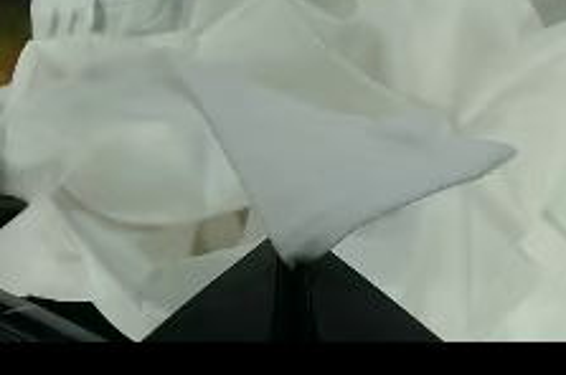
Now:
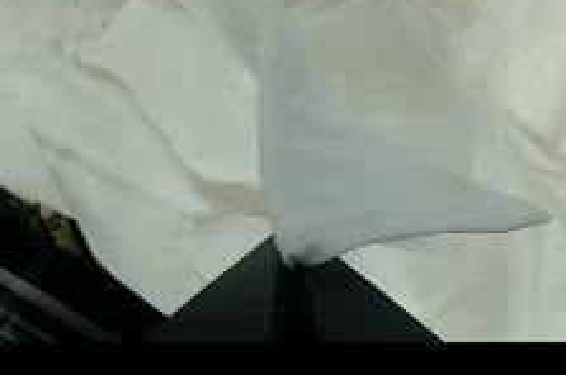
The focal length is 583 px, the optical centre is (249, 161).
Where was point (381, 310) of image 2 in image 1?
on the gripper
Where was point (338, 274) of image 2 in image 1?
on the gripper
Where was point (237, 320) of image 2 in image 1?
on the gripper
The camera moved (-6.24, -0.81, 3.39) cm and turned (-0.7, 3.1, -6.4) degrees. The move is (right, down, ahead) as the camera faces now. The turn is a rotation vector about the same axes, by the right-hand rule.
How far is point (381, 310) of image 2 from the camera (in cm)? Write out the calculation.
Match in image 1: it moves with the camera, so can't triangulate
Estimated depth ≈ 11.7 cm
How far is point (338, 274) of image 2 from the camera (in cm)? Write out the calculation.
Match in image 1: it moves with the camera, so can't triangulate
Estimated depth ≈ 13.7 cm
